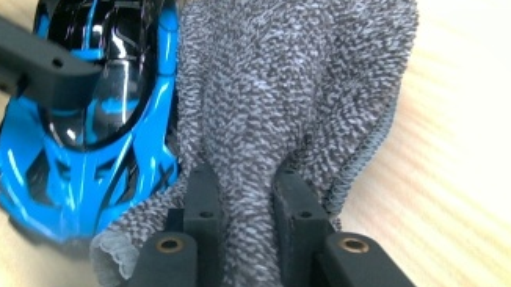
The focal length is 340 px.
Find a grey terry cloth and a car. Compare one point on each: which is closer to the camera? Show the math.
Grey terry cloth: at (295, 47), depth ≈ 8.7 cm
Car: at (80, 162), depth ≈ 11.9 cm
Compare the depths: 8.7 < 11.9
Answer: grey terry cloth
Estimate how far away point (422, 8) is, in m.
0.17
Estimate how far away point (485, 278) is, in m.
0.11
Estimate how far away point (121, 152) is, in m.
0.12
